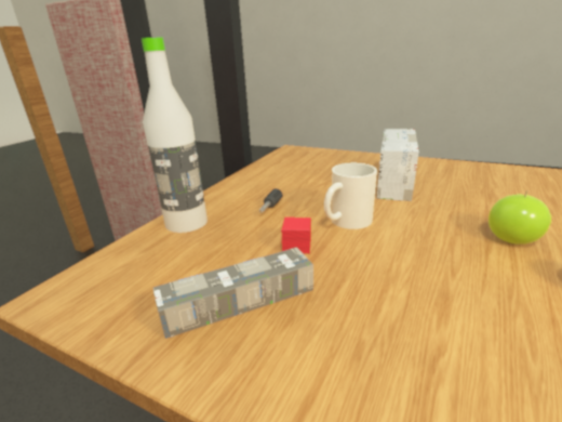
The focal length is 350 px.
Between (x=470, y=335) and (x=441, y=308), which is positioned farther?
(x=441, y=308)

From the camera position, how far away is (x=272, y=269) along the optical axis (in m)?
0.429

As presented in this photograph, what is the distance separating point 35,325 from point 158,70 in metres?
0.378

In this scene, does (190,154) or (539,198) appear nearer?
(190,154)

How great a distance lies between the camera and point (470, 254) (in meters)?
0.515

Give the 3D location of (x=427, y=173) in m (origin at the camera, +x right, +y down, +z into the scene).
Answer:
(0.338, -0.085, 0.826)

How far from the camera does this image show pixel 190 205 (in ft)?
1.968

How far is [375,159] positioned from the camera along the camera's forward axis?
938mm

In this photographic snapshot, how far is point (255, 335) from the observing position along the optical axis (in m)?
0.386

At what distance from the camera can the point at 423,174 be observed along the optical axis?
82.1 centimetres

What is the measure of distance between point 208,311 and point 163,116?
0.306 m

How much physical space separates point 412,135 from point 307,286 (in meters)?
0.463

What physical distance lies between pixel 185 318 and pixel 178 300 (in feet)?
0.074

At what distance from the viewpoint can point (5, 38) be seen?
1.381 meters

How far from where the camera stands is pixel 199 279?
416 mm

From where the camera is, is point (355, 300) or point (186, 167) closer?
point (355, 300)

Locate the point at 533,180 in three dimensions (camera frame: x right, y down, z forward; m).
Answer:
(0.536, -0.065, 0.763)
